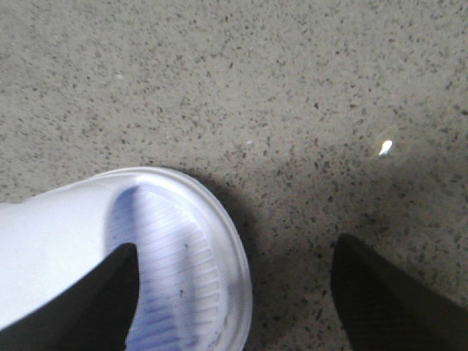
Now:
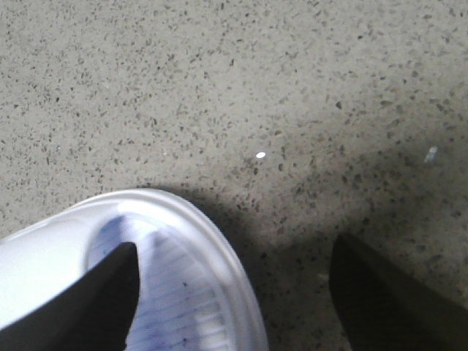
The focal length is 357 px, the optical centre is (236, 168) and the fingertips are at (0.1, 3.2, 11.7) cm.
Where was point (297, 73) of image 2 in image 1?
[284, 78]
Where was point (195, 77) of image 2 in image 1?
[198, 75]
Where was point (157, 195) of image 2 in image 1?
[165, 171]
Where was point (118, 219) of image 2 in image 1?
[132, 189]
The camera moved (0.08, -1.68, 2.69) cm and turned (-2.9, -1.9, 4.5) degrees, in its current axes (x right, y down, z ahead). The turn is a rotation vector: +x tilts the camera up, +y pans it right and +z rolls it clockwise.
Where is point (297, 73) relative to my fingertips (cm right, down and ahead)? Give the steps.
Match in image 1: (284, 78)
Lens distortion: small
Corrected for the turn = (284, 78) rotated by (2.9, 1.9, -4.5) degrees = (289, 54)
Disparity in y = 54 - 73 = -19 px
Pixels from centre = 54 - 168 = -114 px
Depth = (focal length * move down - pixels from centre * move ahead) / disparity = (357 * (-1.68) - (-114) * 2.69) / (-19) = (-599.76 - (-306.66)) / (-19) = -293.1 / (-19) = 15.4 cm
Right of the camera = (x - centre x) * depth / focal length = (297 - 236) * 15.4 / 357 = 2.6 cm
Down from the camera = (y - centre y) * depth / focal length = (73 - 168) * 15.4 / 357 = -4.1 cm
Offset = (right, down, depth) - fingertips = (2.6, -4.1, 15.4) - (0.1, 3.2, 11.7) = (2.5, -7.3, 3.7) cm
Between the fingers? no
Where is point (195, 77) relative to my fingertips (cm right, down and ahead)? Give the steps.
Match in image 1: (198, 75)
Lens distortion: small
Corrected for the turn = (198, 75) rotated by (2.9, 1.9, -4.5) degrees = (202, 59)
Disparity in y = 59 - 77 = -18 px
Pixels from centre = 59 - 168 = -109 px
Depth = (focal length * move down - pixels from centre * move ahead) / disparity = (357 * (-1.68) - (-109) * 2.69) / (-18) = (-599.76 - (-293.21)) / (-18) = -306.55 / (-18) = 17.0 cm
Right of the camera = (x - centre x) * depth / focal length = (195 - 236) * 17.0 / 357 = -2.0 cm
Down from the camera = (y - centre y) * depth / focal length = (77 - 168) * 17.0 / 357 = -4.3 cm
Offset = (right, down, depth) - fingertips = (-2.0, -4.3, 17.0) - (0.1, 3.2, 11.7) = (-2.1, -7.5, 5.3) cm
Between the fingers? no
